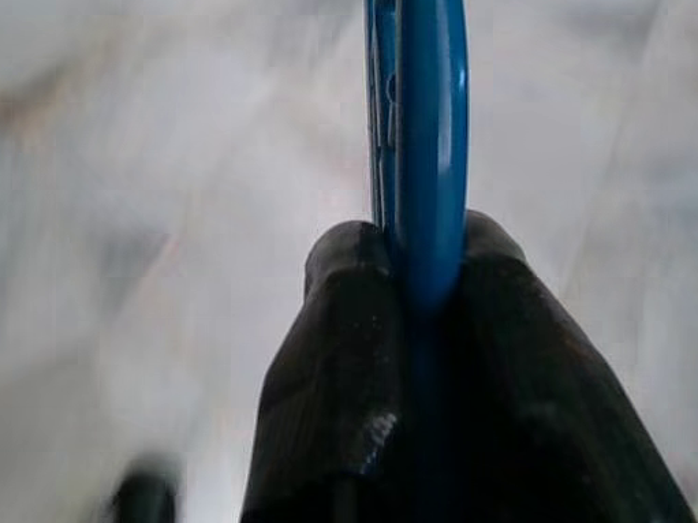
Which is farther out, point (189, 14) or point (126, 365)?
a) point (126, 365)
b) point (189, 14)
b)
Which has the lower depth value, point (672, 228) or point (280, 6)?
a) point (672, 228)
b) point (280, 6)
b)
Which object, point (331, 17) or point (78, 511), has more distance to the camera?
a) point (78, 511)
b) point (331, 17)
b)
How far is point (10, 68) to point (672, 228)?
a) 1.04 m
b) 2.02 m
a)
1 m — is point (10, 68) closer than that to the camera?
a) No
b) Yes
b)
